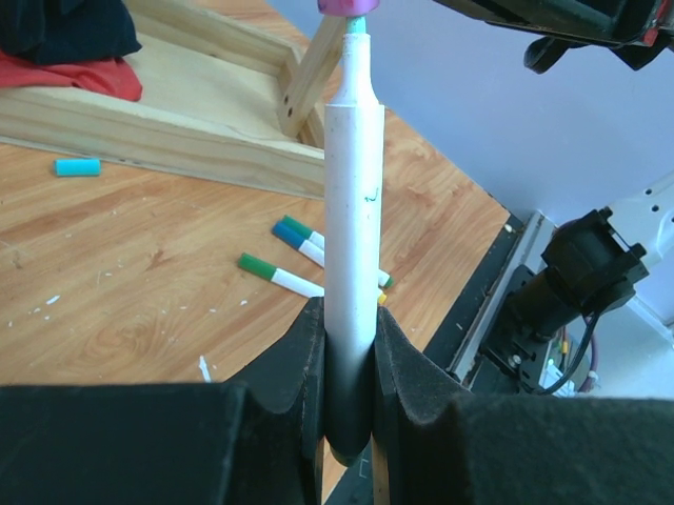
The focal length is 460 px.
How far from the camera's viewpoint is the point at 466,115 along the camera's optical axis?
75.7 centimetres

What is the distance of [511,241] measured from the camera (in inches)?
25.95

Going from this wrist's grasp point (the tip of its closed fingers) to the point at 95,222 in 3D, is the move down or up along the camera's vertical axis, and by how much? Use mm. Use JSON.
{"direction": "up", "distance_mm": 42}

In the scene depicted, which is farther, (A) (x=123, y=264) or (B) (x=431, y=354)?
(B) (x=431, y=354)

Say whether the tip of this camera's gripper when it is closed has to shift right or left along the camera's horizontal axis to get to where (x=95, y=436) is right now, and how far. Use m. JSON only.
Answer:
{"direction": "left", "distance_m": 0.022}

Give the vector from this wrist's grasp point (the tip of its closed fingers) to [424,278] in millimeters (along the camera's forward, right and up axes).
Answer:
(341, 91, -8)

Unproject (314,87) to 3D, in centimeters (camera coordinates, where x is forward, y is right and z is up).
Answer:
(48.8, -2.4, 17.6)

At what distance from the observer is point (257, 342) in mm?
338

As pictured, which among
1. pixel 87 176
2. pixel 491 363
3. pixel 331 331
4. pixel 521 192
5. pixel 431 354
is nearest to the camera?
pixel 331 331

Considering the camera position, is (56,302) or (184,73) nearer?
(56,302)

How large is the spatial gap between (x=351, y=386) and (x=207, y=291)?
0.261 m

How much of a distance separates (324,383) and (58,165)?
0.328 m

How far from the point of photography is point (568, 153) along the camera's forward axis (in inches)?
27.56

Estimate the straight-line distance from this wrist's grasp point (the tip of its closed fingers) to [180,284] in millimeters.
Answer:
225

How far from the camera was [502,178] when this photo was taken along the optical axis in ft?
2.519

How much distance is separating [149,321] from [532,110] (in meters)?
0.643

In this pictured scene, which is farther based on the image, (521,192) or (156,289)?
(521,192)

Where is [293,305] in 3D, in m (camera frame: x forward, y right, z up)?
(0.377, -0.036, -0.044)

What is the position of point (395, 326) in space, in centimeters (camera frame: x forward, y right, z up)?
(11.6, 1.5, -1.9)

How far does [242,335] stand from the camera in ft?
1.103

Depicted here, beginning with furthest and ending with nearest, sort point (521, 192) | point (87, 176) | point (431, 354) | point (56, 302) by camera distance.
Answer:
1. point (521, 192)
2. point (431, 354)
3. point (87, 176)
4. point (56, 302)

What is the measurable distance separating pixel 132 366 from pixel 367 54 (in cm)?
26.0

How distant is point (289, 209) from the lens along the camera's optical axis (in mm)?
452

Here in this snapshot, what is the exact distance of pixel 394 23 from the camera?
757 mm

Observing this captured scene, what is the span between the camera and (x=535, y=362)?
0.478 m

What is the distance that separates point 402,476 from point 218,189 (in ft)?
1.293

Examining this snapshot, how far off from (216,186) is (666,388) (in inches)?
24.59
